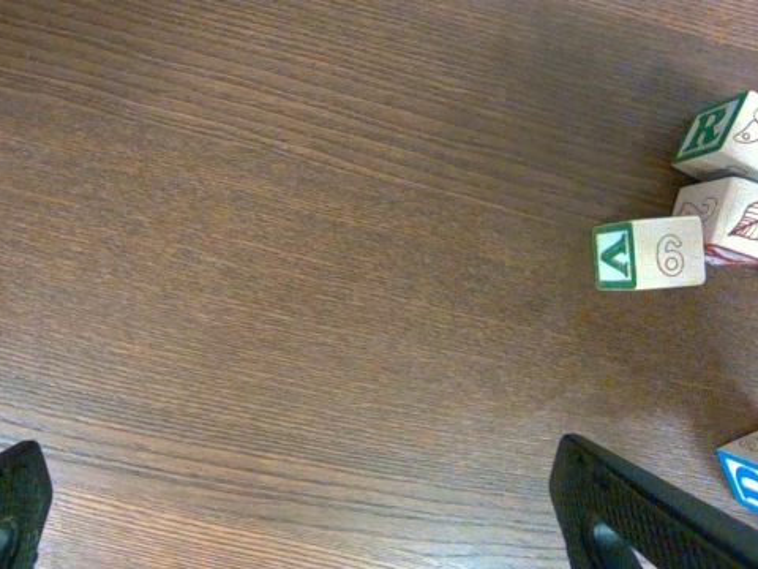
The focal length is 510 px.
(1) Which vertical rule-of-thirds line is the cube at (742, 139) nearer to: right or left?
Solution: right
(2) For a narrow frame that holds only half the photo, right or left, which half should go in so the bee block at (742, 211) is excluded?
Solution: left
